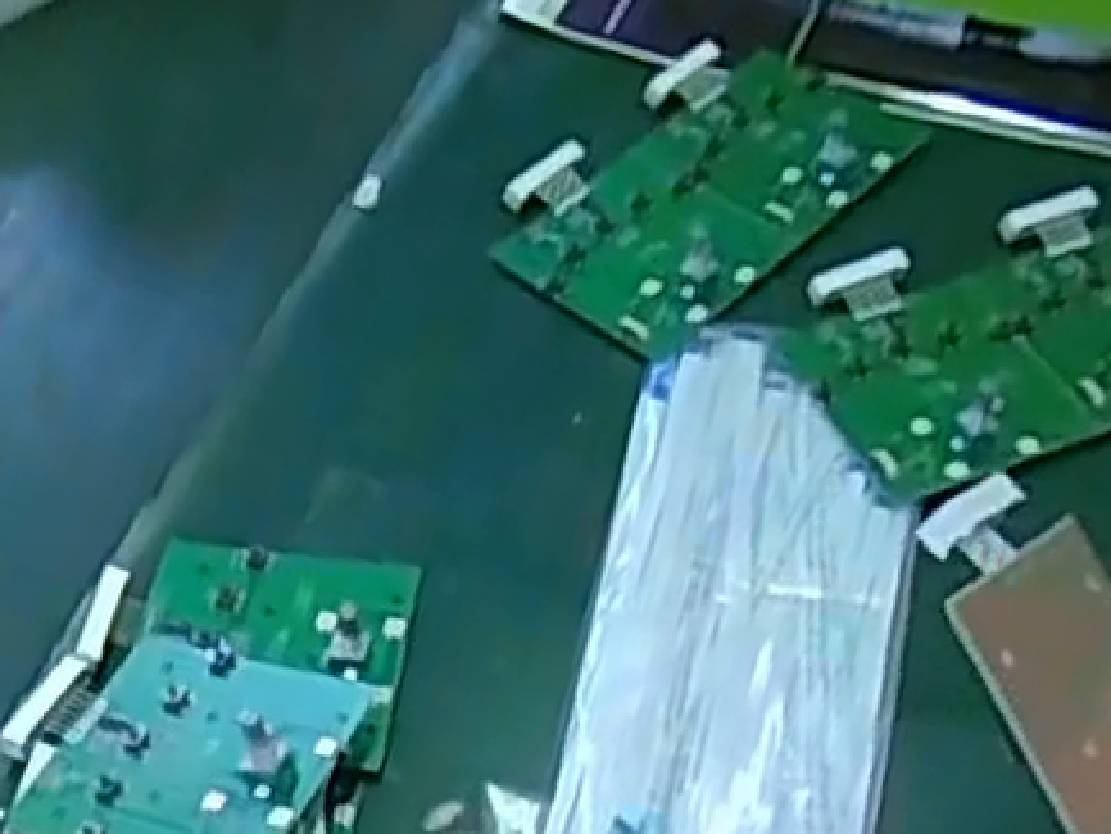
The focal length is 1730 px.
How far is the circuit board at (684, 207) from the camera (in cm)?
61.3
